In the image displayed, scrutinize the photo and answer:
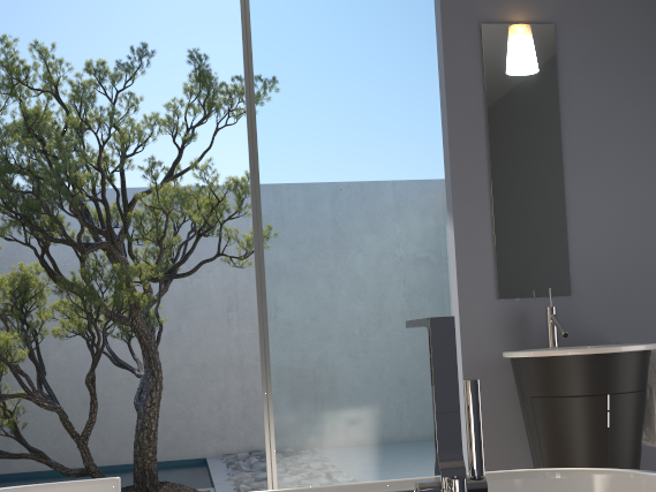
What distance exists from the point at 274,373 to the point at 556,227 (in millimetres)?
1460

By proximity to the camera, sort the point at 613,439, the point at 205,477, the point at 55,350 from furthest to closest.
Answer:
1. the point at 55,350
2. the point at 205,477
3. the point at 613,439

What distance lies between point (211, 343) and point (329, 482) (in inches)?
233

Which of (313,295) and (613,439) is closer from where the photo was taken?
(613,439)

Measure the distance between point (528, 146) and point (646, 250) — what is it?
2.46ft

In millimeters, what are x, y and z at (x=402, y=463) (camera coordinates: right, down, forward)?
(343, 998, 4604)

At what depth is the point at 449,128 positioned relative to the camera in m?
4.68

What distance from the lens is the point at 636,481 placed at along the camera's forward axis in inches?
109

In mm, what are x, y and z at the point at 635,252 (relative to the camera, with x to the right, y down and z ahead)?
(1452, 32, 4756)

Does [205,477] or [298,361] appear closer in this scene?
[298,361]

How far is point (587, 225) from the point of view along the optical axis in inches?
186

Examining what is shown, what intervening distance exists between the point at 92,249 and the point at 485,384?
10.6 feet

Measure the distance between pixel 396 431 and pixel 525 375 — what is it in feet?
2.53

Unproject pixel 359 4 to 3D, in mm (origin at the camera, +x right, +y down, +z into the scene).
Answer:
(147, -1111, 4805)

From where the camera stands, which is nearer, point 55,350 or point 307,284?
point 307,284

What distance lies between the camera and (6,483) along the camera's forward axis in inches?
375

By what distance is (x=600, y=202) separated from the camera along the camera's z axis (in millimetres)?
4753

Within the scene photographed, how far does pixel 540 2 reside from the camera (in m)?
4.81

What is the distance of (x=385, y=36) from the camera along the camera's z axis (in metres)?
4.81

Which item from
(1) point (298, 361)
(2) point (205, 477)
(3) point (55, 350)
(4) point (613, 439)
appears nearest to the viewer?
(4) point (613, 439)

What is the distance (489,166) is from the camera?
469 centimetres

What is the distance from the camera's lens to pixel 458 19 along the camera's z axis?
15.6 ft

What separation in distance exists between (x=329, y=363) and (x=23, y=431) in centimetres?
628
